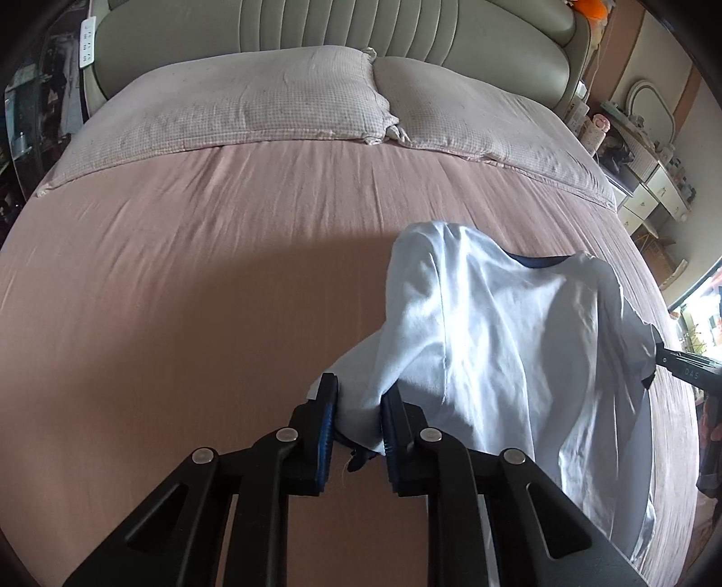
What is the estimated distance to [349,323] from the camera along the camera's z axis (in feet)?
0.683

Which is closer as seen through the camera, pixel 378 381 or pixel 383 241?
pixel 378 381

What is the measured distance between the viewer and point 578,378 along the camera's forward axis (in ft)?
0.580

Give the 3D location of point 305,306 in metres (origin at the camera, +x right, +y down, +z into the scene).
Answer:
(-0.040, 0.000, 0.210)

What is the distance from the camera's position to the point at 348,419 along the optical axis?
99 mm

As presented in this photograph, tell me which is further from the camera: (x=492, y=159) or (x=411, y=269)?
(x=492, y=159)

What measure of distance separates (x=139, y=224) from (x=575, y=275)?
492mm

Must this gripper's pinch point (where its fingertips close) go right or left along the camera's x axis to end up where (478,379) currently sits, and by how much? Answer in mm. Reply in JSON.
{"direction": "right", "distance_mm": 75}

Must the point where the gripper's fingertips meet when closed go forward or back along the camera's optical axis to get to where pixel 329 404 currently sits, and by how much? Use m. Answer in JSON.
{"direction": "back", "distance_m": 0.041}

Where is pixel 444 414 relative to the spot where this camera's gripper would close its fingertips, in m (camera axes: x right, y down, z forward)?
(0.047, 0.024, 0.008)

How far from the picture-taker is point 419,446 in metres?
0.072

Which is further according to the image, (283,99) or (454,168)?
(454,168)

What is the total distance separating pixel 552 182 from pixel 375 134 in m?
0.383

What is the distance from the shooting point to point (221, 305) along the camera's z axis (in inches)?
7.86

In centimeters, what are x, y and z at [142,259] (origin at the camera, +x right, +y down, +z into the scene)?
(-20.7, -4.6, 20.7)

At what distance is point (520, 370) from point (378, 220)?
19.0 cm

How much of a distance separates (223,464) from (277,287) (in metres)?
0.165

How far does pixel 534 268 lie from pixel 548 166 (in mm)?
357

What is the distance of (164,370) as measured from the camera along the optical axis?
6.50 inches

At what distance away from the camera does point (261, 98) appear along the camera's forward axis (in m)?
0.306

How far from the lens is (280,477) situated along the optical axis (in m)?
0.060

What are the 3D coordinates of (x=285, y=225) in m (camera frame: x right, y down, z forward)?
(-0.068, -0.077, 0.250)

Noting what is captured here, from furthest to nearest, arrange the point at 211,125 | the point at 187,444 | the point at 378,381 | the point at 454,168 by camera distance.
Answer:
the point at 454,168
the point at 211,125
the point at 187,444
the point at 378,381

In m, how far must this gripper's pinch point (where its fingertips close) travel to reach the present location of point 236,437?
0.096

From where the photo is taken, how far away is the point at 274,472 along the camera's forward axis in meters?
0.060

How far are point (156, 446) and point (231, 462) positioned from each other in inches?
5.32

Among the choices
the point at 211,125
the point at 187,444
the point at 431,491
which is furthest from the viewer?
the point at 211,125
